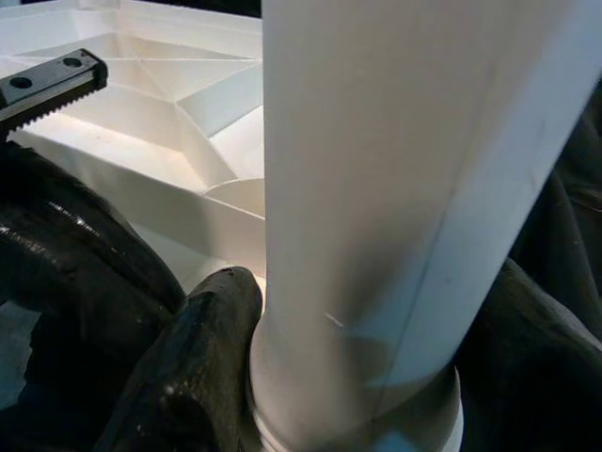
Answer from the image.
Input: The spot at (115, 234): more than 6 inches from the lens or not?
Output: No
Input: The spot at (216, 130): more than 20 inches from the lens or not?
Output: No
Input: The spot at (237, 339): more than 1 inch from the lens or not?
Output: Yes
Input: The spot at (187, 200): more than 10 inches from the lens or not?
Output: No
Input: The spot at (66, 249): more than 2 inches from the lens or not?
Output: Yes
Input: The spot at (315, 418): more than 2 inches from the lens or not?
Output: Yes
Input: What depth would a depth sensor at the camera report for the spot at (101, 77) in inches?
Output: 5
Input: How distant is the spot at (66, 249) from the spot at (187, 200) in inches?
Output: 3
